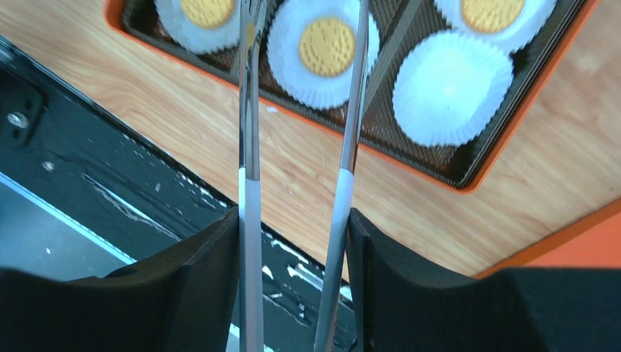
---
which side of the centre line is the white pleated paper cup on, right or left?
right
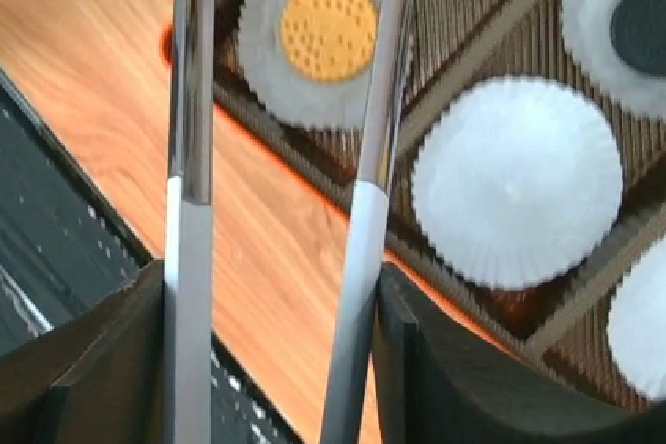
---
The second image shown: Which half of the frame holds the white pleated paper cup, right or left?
right
